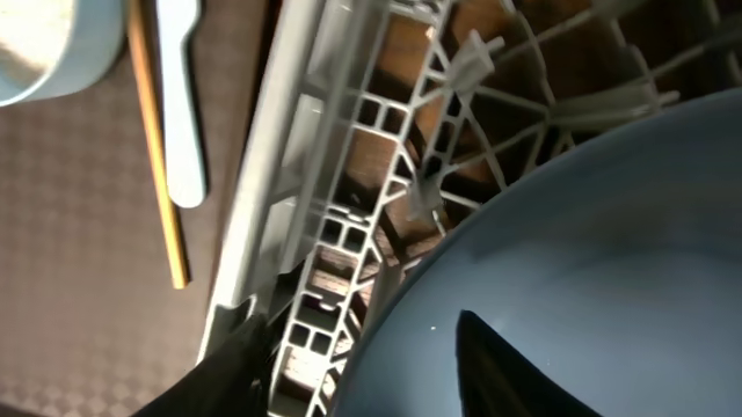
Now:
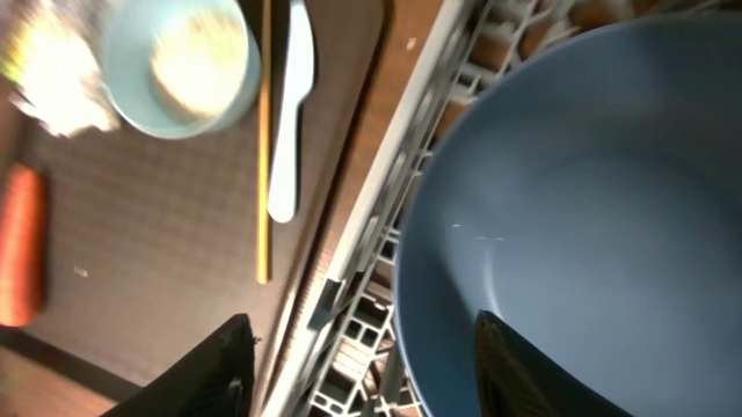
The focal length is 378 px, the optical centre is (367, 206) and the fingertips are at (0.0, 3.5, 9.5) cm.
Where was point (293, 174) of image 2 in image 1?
[193, 140]
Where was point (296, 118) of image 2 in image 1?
[183, 63]
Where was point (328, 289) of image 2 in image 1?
[226, 314]
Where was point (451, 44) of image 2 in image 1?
out of view
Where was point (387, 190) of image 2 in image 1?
[304, 155]
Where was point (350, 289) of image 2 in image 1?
[282, 289]
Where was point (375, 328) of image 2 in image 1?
[326, 331]
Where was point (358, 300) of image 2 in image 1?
[301, 299]
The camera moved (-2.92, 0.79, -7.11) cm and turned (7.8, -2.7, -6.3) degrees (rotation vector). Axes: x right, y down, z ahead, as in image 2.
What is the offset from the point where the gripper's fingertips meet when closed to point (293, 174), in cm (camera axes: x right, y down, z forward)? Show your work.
In image 1: (193, 140)
Lens distortion: small
Without the rotation = (193, 140) rotated by (-7.8, 2.7, 6.3) degrees = (222, 176)
Disparity in x = 222 - 293 = -71 px
Pixels from centre = 222 - 367 = -145 px
Depth = (focal length * move right - pixels from centre * move ahead) / disparity = (378 * (-2.92) - (-145) * (-7.11)) / (-71) = (-1103.76 - 1030.95) / (-71) = -2134.71 / (-71) = 30.1 cm
Right of the camera = (x - centre x) * depth / focal length = (293 - 367) * 30.1 / 378 = -5.9 cm
Down from the camera = (y - centre y) * depth / focal length = (174 - 206) * 30.1 / 378 = -2.5 cm
From the fingertips = (right, down, depth) - fingertips = (-5.9, -2.5, 30.1) - (0.0, 3.5, 9.5) = (-5.9, -6.0, 20.6) cm
Between the fingers? no
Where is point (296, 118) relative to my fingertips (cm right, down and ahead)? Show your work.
In image 1: (183, 63)
Lens distortion: small
Without the rotation = (183, 63) rotated by (-7.8, 2.7, 6.3) degrees = (225, 105)
Disparity in x = 225 - 296 = -71 px
Pixels from centre = 225 - 367 = -142 px
Depth = (focal length * move right - pixels from centre * move ahead) / disparity = (378 * (-2.92) - (-142) * (-7.11)) / (-71) = (-1103.76 - 1009.62) / (-71) = -2113.38 / (-71) = 29.8 cm
Right of the camera = (x - centre x) * depth / focal length = (296 - 367) * 29.8 / 378 = -5.6 cm
Down from the camera = (y - centre y) * depth / focal length = (118 - 206) * 29.8 / 378 = -6.9 cm
From the fingertips = (right, down, depth) - fingertips = (-5.6, -6.9, 29.8) - (0.0, 3.5, 9.5) = (-5.6, -10.4, 20.3) cm
Between the fingers? no
